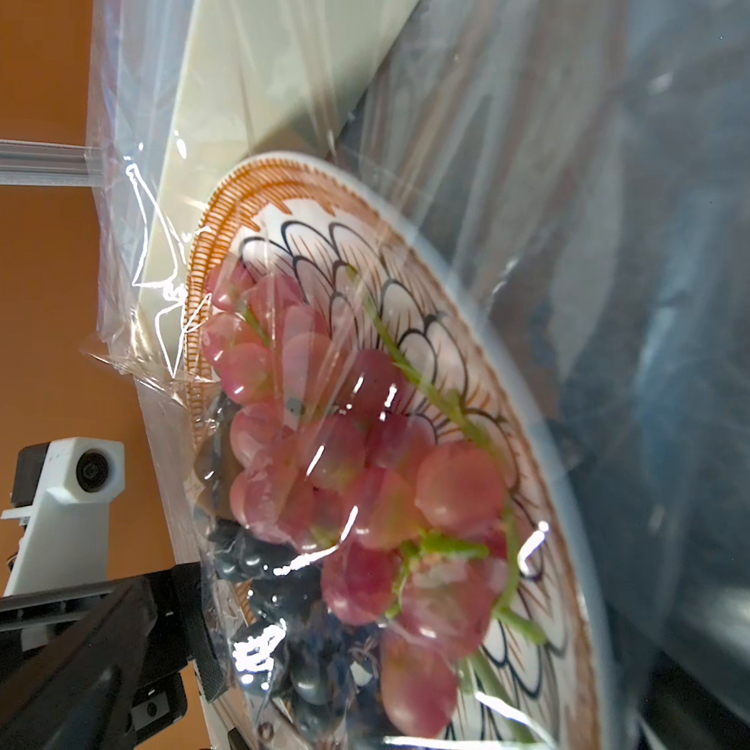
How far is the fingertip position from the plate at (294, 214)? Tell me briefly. Around 9.6 centimetres to the plate at (294, 214).
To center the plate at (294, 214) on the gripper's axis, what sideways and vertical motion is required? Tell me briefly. Shift 1.7 centimetres left and 7.0 centimetres up.
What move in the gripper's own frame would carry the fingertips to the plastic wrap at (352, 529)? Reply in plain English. 0.0 centimetres left, 0.8 centimetres up and 1.3 centimetres forward from the fingertips.
